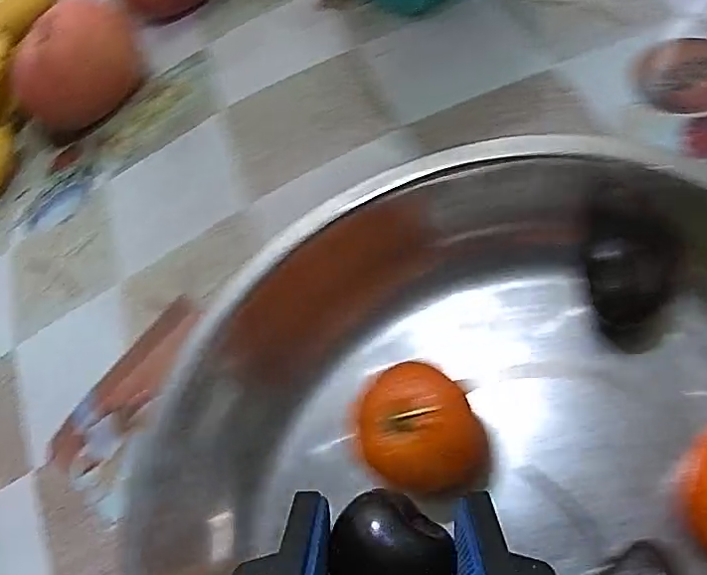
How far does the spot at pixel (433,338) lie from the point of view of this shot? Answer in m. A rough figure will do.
That's 0.19 meters.
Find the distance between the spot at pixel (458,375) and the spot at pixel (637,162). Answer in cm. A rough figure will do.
Roughly 8 centimeters.
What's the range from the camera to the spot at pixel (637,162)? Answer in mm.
160 millimeters, roughly.
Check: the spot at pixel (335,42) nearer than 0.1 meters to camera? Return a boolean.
false
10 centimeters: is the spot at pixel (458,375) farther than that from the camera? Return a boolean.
true
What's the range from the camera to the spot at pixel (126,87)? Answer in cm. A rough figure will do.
About 30 centimeters from the camera.
